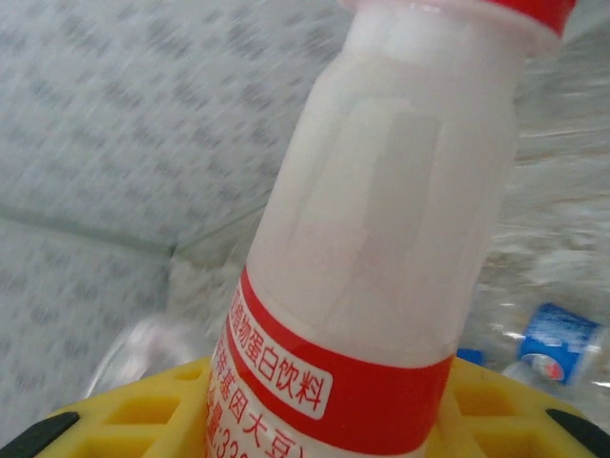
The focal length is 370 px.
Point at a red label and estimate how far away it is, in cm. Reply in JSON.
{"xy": [358, 405], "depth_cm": 5.2}
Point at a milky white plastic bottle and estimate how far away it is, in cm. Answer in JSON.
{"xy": [337, 343], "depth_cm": 5.2}
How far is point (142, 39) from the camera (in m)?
0.413
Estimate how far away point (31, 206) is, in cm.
72.6
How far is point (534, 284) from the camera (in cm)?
36.6
